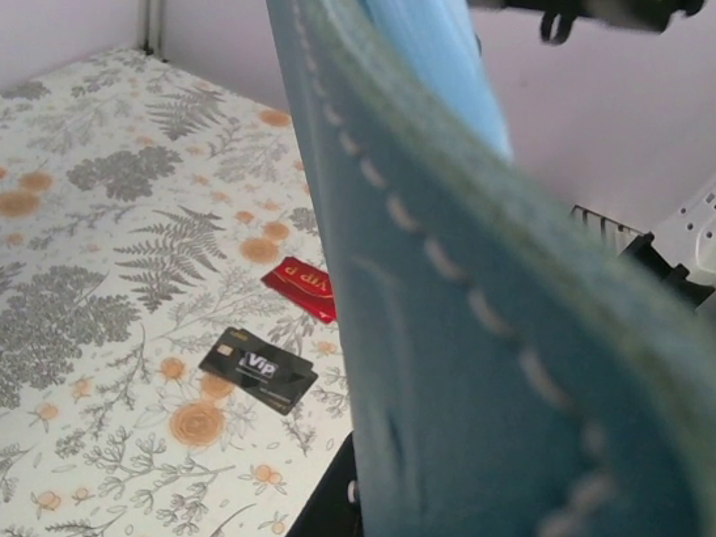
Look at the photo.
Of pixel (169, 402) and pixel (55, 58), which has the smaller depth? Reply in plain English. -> Closer: pixel (169, 402)
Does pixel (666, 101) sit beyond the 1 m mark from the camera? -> Nope
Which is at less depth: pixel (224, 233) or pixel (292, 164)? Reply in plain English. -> Pixel (224, 233) is nearer.
